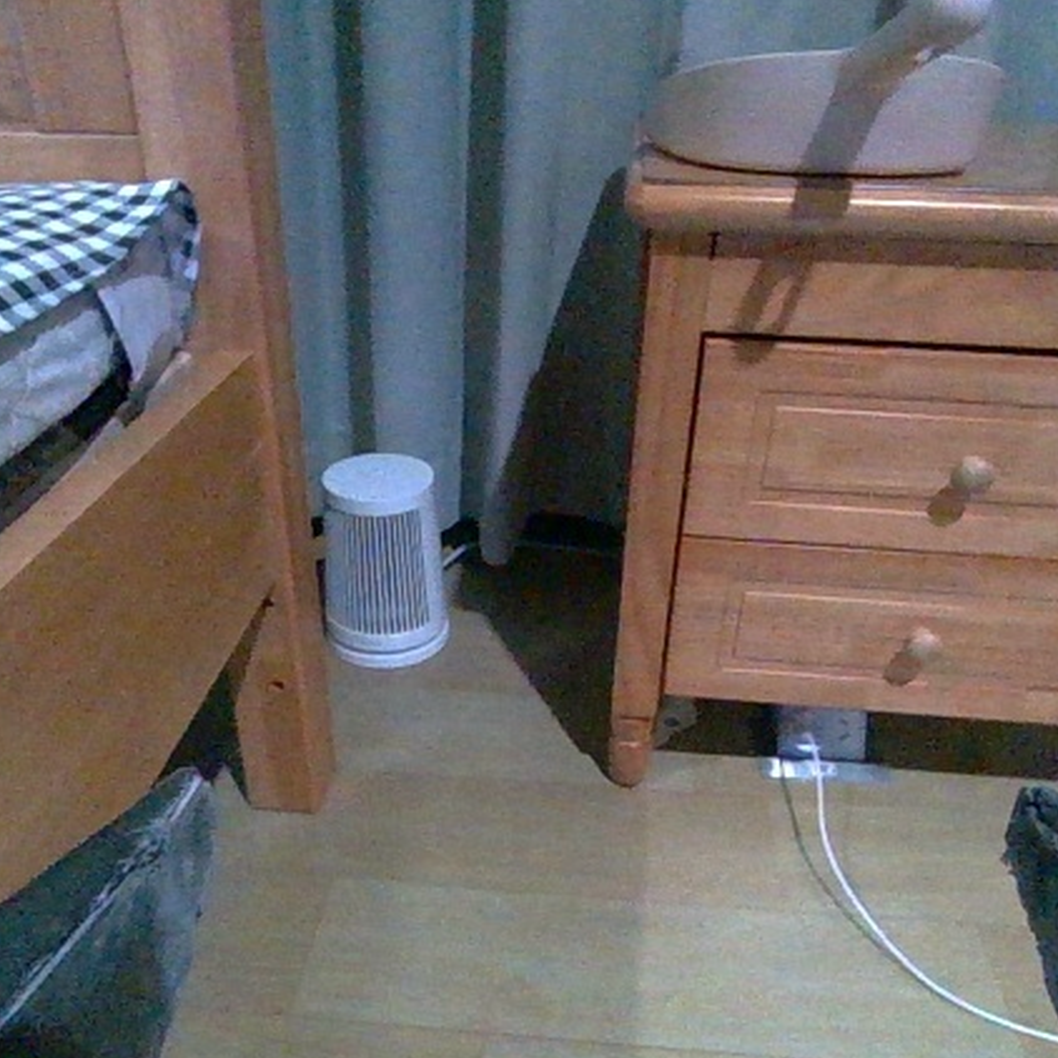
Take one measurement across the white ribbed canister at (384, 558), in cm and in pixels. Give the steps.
True size ≈ 20.7 cm
Endpoints: (381, 454), (388, 664)
Size in the image = sqrt((388 - 381)^2 + (664 - 454)^2) = 210 px
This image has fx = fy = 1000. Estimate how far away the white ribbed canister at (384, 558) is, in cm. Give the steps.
Depth = focal length * true size / size in the image = 1000 * 20.7 / 210 = 98.6 cm
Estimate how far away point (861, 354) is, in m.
0.653
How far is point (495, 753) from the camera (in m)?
0.919
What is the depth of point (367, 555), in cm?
93.1
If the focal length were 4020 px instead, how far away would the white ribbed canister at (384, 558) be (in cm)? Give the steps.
Depth = focal length * true size / size in the image = 4020 * 20.7 / 210 = 396.3 cm
